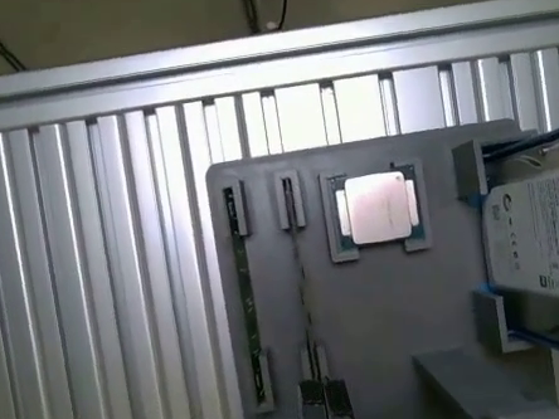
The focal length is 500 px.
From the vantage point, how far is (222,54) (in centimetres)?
33.6

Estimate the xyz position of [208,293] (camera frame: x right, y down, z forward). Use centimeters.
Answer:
(-4.8, 5.7, 33.0)

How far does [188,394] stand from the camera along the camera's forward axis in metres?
0.33

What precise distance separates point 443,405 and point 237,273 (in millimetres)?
161

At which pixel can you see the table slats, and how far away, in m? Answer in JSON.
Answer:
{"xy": [44, 345], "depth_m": 0.329}

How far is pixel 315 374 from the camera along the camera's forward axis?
299 millimetres

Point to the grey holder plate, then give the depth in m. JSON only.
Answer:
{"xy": [408, 321], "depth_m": 0.318}

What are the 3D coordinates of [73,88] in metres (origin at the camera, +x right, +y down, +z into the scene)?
(-0.139, -0.081, 0.340)

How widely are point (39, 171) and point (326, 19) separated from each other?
0.93 m

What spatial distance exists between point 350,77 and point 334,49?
0.85 inches

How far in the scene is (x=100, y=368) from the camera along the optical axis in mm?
328

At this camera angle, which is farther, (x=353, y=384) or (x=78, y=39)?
(x=78, y=39)

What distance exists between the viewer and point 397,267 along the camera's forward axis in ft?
1.05

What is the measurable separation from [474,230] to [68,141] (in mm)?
276

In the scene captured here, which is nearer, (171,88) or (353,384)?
(353,384)

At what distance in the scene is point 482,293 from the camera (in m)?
0.30

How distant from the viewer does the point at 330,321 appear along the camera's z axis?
12.58 inches

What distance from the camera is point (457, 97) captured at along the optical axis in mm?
333

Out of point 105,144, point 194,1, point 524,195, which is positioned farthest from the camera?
point 194,1
